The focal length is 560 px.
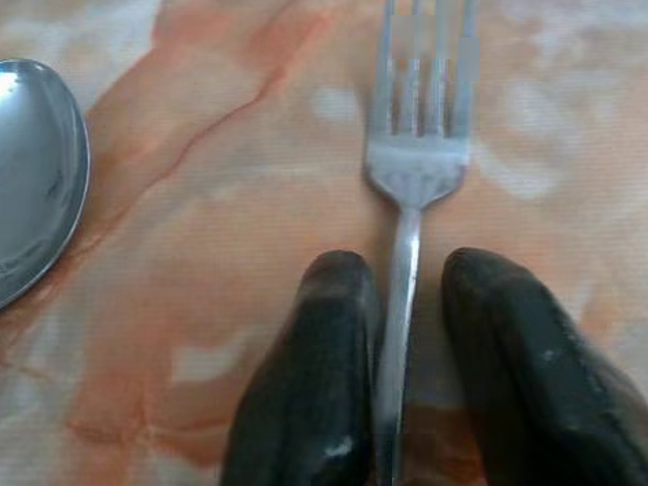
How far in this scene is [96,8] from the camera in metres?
0.165

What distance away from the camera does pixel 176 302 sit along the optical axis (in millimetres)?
111

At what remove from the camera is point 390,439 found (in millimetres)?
90

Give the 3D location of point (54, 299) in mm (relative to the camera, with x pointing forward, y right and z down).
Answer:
(115, -54, 11)

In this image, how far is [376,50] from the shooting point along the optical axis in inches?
5.51

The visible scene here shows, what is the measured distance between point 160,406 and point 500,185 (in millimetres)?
78

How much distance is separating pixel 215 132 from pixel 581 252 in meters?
0.084

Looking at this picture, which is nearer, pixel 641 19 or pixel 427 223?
pixel 427 223

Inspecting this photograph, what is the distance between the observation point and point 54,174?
0.384ft

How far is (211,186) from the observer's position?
0.124 metres

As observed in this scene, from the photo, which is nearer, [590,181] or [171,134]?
[590,181]

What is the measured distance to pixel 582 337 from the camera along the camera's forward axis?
3.07 inches

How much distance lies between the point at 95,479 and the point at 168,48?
0.107 meters

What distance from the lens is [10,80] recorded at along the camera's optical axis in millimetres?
120

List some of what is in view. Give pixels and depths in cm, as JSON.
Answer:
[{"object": "fork", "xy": [418, 167], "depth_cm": 11.8}]

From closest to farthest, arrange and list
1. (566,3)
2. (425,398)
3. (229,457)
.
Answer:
1. (229,457)
2. (425,398)
3. (566,3)

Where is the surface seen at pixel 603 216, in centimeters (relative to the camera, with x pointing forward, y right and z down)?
(10.8, 5.5, -0.5)

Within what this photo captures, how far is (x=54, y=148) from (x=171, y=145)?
2.5cm
